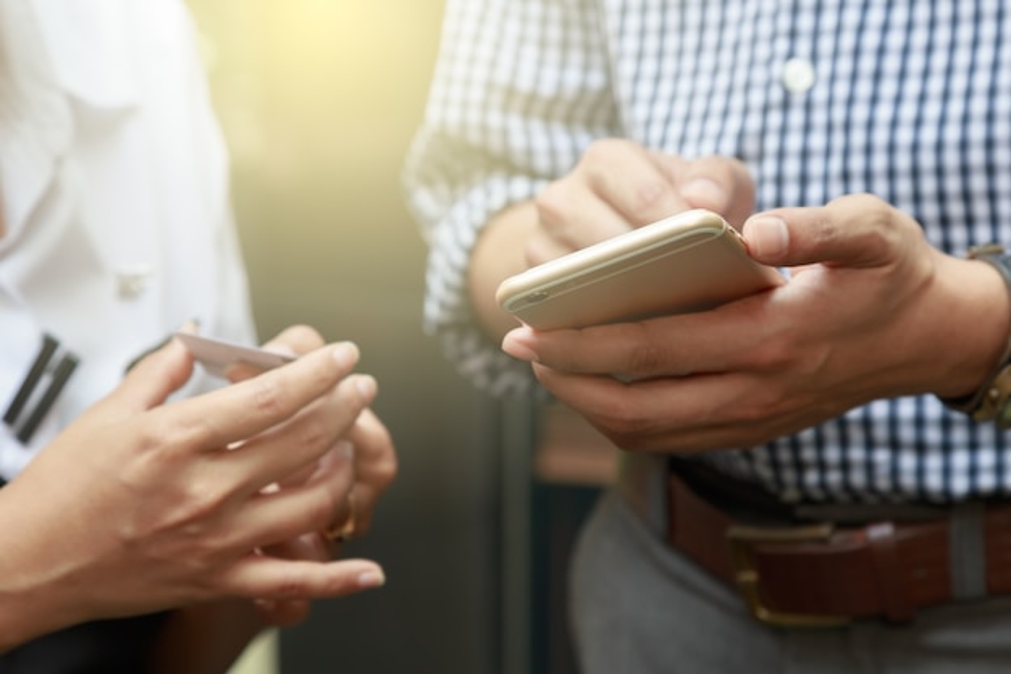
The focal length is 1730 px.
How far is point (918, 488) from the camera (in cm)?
74.1
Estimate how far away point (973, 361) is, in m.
0.68
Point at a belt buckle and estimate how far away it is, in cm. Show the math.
Position in the image: (753, 577)
Opposite edges: (746, 526), (805, 626)
Span in the image = √((805 - 746)² + (626 - 526)²) = 116 px
Real span ≈ 5.2 cm
Distance from the camera = focal length × real span / span in the image = 1730 × 5.2 / 116 = 77.6 cm
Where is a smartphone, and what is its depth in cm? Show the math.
Position in the image: (638, 275)
Opposite edges: (499, 301), (774, 269)
Span in the image = √((774 - 499)² + (301 - 269)²) = 277 px
Real span ≈ 9.3 cm
Distance from the camera = focal length × real span / span in the image = 1730 × 9.3 / 277 = 58.1 cm
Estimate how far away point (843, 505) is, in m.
0.77
